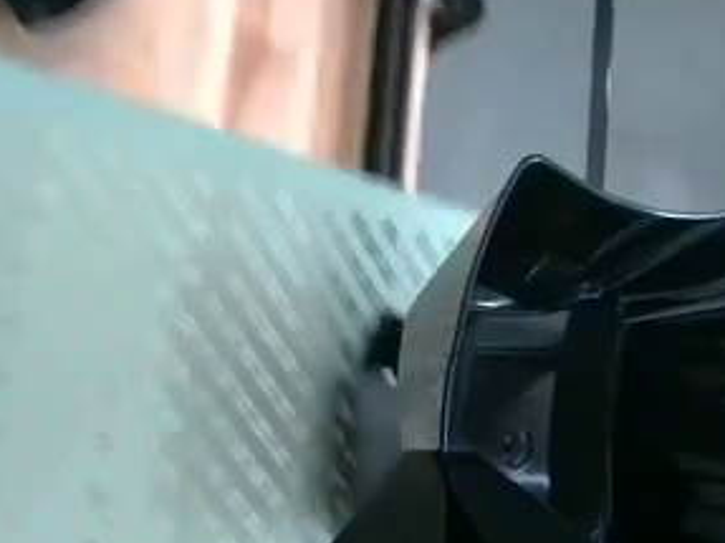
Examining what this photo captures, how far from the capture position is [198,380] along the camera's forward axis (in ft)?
0.855

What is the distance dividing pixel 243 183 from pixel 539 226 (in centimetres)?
16.4

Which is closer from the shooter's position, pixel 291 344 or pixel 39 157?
pixel 39 157

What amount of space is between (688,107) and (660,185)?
0.263 metres

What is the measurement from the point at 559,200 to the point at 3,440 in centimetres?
16.5

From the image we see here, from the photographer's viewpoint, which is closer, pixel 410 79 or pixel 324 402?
pixel 324 402

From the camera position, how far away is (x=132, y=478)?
0.242 meters

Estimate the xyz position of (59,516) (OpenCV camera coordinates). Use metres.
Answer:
(-0.086, 0.070, 0.227)

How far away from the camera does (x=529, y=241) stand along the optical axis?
0.139 metres

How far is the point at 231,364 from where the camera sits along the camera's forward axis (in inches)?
10.67

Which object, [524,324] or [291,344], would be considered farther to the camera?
[291,344]

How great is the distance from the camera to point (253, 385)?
27.5 centimetres

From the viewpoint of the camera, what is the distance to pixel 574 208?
13.7cm

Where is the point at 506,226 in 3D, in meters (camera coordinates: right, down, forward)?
(0.024, -0.007, 0.137)

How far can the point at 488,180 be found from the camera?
5.523 ft

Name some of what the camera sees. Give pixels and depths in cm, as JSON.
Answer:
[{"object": "black plate", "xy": [660, 392], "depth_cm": 14.5}]

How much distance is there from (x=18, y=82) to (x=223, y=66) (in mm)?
230

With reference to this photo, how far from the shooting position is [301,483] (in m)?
0.281
